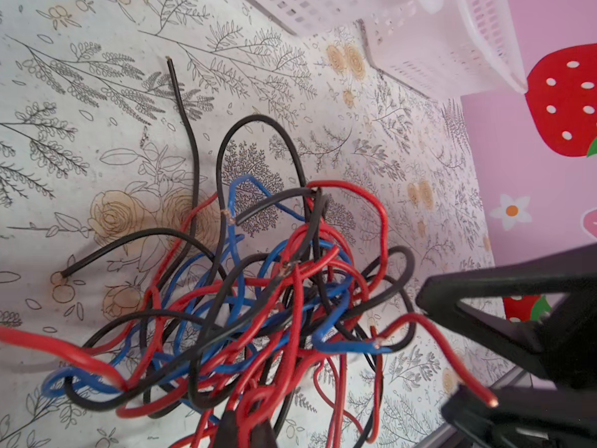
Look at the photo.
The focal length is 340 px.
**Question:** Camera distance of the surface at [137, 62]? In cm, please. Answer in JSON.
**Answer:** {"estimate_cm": 18.3}

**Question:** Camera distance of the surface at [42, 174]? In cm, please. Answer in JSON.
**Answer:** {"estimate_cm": 13.5}

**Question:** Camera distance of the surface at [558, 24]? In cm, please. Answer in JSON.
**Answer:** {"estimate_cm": 66.5}

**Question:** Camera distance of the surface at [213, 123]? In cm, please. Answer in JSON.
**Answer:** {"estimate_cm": 21.7}

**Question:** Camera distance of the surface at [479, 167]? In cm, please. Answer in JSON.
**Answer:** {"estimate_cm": 72.3}

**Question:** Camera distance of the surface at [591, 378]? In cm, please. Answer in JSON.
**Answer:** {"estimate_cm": 15.9}

